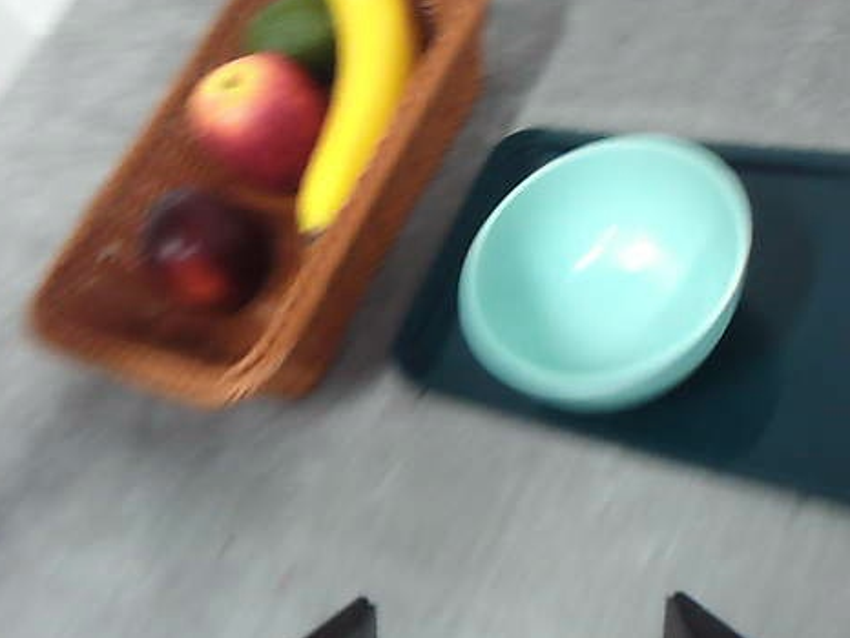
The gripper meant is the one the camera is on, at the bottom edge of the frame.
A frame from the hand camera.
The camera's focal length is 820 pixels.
Which is nearer the fingertip pads, the basket seen at (274,347) or the plum seen at (201,252)?
=> The basket.
To point directly at the yellow banana seen at (360,84), which way does the arm need to shift in the wrist camera view, upward or downward?
=> Up.
The red-orange fruit seen at (256,115) is on the left or the right of the end effector?
=> Left.
How far forward of the tool tip is the red-orange fruit seen at (256,115), along the tool axis?
=> Approximately 14.6 in.
tcp to the yellow banana seen at (360,84) along the approach axis, how far
=> Approximately 14.5 in.
Must the end effector translate rightward to align with the yellow banana seen at (360,84)? Answer yes or no.
=> No.
Find how much the red-orange fruit seen at (256,115) is above or below the end effector axis, per the wrist camera.
=> 2.6 in up.
